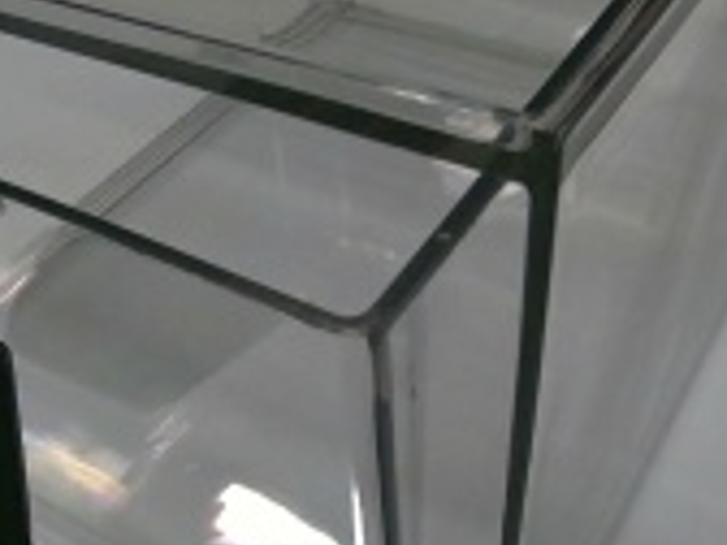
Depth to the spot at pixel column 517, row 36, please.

0.277 m

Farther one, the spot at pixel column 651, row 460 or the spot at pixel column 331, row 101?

the spot at pixel column 651, row 460

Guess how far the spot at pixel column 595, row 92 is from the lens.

0.067 m

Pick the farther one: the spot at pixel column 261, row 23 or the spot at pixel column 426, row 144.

the spot at pixel column 261, row 23

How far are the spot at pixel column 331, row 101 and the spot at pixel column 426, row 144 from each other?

0.008 m

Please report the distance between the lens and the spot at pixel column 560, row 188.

0.063 m

